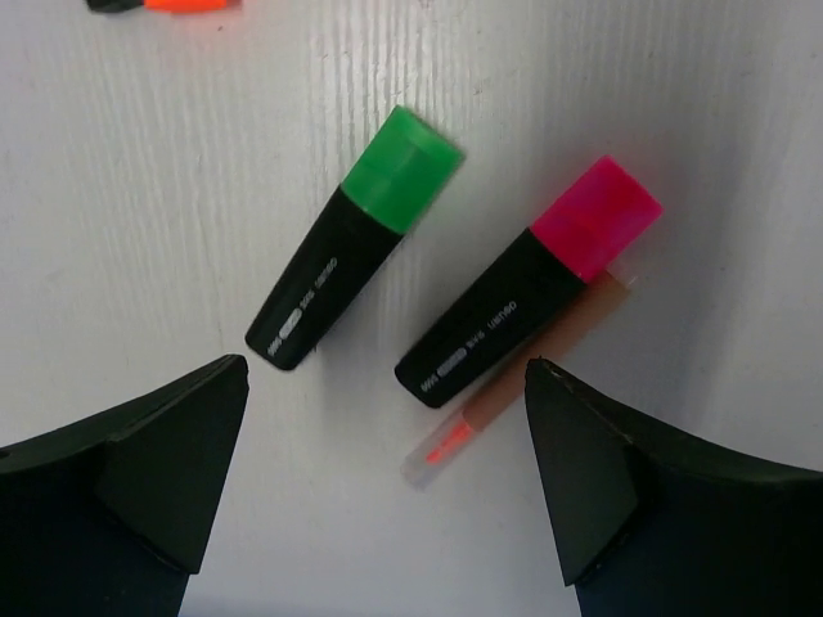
* **end effector to the pink-capped highlighter near <598, 217> axial:** 1.5 inches.
* **the pink-capped highlighter near <598, 217> side relative to gripper (left/right):** Right.
* **the green-capped highlighter near <406, 163> distance from fingertips:** 2.5 inches.
